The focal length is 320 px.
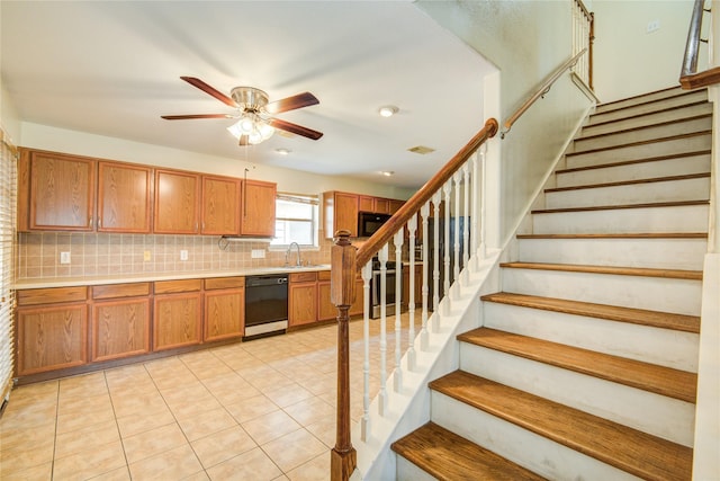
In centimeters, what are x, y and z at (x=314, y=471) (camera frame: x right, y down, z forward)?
(-25, 128, 178)

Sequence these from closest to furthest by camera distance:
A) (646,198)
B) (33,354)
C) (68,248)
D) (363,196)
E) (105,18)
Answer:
(105,18) < (646,198) < (33,354) < (68,248) < (363,196)

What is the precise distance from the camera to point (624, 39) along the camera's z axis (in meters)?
4.40

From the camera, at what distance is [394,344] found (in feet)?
12.5

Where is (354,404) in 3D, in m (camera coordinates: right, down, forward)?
(-0.04, 1.23, 2.40)

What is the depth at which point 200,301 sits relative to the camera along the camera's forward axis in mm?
3738

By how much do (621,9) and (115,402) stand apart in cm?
738

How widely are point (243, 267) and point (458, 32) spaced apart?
3.91 meters

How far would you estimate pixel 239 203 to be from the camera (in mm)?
4277

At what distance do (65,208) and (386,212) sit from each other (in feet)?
15.2

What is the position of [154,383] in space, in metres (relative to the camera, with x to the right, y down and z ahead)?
(-1.85, 1.28, 2.89)

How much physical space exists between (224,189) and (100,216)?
1314 mm

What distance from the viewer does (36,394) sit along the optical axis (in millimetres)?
2654

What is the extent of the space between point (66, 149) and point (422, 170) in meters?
4.50

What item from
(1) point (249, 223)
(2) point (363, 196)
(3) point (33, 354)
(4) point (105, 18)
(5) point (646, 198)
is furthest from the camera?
(2) point (363, 196)

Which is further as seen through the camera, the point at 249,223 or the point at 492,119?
the point at 249,223

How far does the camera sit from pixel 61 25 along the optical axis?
1723 mm

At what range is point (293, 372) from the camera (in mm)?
3125

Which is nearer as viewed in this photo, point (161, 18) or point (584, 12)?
point (161, 18)

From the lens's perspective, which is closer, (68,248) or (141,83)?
(141,83)

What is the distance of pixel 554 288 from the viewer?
1.90 m

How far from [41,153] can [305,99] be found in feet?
9.30

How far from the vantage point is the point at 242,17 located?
168 cm
